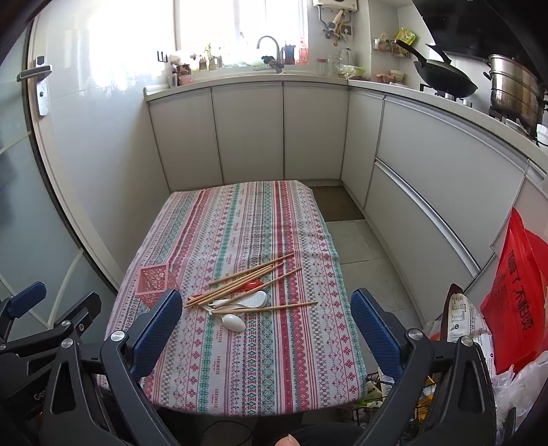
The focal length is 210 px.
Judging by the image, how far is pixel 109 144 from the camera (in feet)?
2.185

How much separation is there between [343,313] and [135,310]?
0.506m

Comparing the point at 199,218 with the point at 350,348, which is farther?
the point at 199,218

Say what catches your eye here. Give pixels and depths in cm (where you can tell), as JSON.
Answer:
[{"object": "red plastic bag", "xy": [517, 302]}, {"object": "wok", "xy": [441, 77]}, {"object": "white spoon", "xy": [235, 322], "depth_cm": 41.7}]

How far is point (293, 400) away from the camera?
292 millimetres

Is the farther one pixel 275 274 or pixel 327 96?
pixel 327 96

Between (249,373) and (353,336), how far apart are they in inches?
9.01

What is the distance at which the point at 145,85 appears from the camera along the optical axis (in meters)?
0.860

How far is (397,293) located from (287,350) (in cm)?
68.0

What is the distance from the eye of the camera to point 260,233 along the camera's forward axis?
2.111 feet

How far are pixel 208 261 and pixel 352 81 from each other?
117.2 cm

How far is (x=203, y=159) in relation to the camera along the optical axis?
1.238 meters

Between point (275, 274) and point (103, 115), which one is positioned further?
point (103, 115)

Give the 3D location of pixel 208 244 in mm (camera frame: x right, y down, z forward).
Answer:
(-178, 39, 618)

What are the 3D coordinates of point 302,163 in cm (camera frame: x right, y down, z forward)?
(23.0, -44.2, 130.6)

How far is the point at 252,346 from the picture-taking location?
383mm

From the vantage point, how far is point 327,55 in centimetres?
115.8

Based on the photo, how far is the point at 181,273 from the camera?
0.527m
